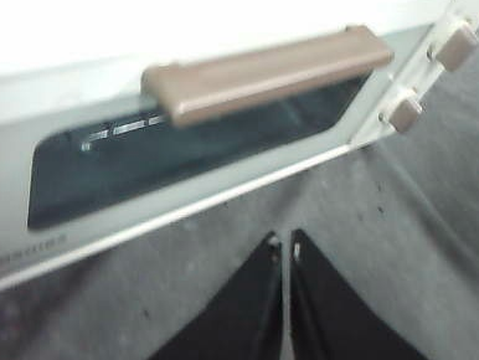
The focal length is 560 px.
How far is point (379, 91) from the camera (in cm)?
43.1
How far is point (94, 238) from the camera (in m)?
0.34
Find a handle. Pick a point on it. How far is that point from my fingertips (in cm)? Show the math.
Where the fingertips would meet: at (286, 226), depth ≈ 13.3 cm
Handle: at (264, 75), depth ≈ 25.8 cm
Forward = object depth - fingertip depth = 25.8 - 13.3 = 12.5 cm
Right of the fingertips ≈ -1.0 cm
Down from the fingertips ≈ -4.4 cm
Total distance = √(forward² + right² + down²) = √(12.5² + (-1.0)² + (-4.4)²) = 13.3 cm
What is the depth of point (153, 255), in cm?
39.0
